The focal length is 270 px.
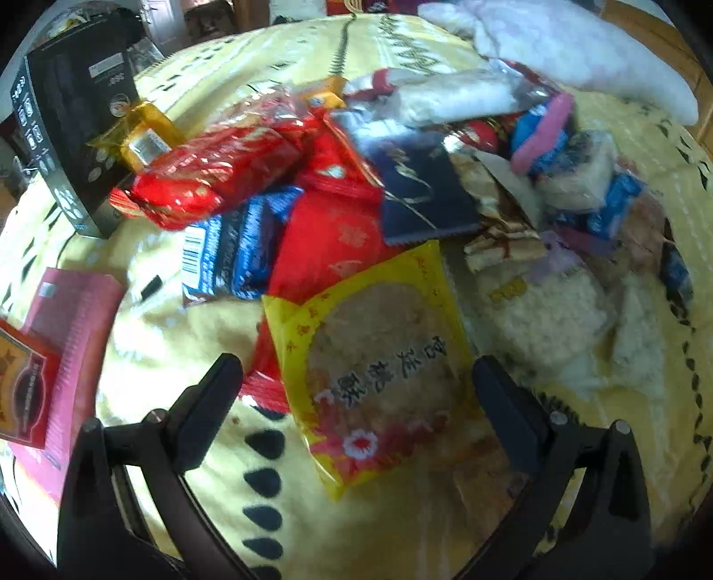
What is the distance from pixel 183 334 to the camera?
4.61 inches

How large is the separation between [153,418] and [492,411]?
10.9 cm

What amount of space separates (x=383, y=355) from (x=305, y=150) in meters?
0.103

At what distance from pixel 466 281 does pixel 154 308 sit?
16.2 cm

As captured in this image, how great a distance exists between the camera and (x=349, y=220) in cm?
11.5

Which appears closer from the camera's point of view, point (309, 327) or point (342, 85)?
point (309, 327)

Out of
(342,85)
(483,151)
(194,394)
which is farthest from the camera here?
(342,85)

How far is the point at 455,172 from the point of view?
0.375 feet

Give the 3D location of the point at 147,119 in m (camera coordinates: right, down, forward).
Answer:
(-0.147, -0.118, 0.127)

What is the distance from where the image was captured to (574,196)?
96 mm

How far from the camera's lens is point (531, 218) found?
107 millimetres

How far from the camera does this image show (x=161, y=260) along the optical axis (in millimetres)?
139

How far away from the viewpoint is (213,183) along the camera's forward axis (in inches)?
3.10

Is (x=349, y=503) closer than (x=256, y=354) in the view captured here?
Yes

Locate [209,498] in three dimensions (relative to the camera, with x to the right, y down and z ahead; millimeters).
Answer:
(-62, 93, 79)

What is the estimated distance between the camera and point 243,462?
9.0 centimetres

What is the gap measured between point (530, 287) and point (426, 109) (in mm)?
108

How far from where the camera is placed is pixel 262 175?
0.318ft

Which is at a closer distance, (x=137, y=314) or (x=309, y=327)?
(x=309, y=327)

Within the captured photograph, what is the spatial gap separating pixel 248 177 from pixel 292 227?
0.030 meters

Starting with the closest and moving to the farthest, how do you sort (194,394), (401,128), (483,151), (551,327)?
(194,394), (551,327), (483,151), (401,128)

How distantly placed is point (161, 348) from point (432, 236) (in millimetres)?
143

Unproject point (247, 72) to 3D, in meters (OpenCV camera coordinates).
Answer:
(-0.162, -0.326, 0.304)
